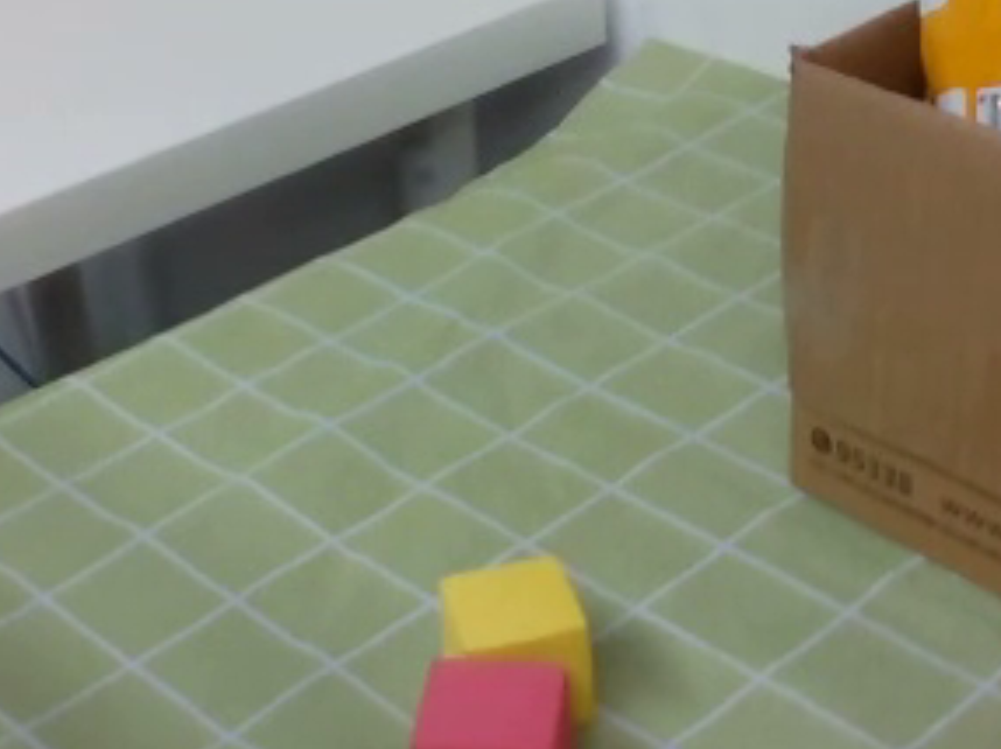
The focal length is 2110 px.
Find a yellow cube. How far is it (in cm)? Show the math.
Position in the image: (519, 610)
Edge pixels: (446, 653), (588, 637)
Apparent size = sqrt((588 - 446)**2 + (653 - 637)**2) = 143 px
Real size ~ 4.0 cm
Depth = focal length * real size / apparent size = 2110 * 4.0 / 143 = 59.0 cm
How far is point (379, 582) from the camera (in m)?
0.667
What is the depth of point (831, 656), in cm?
62.3
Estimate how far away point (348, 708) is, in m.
0.619
